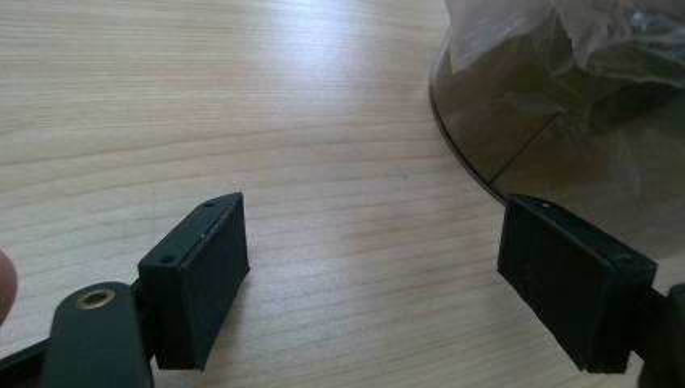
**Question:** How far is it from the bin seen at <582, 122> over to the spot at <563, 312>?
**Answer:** Between the bin seen at <582, 122> and the spot at <563, 312>, the distance is 2.3 inches.

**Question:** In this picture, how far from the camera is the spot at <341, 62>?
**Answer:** The picture puts the spot at <341, 62> at a depth of 6.5 inches.

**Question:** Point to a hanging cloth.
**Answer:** I don't see any hanging cloth in this image.

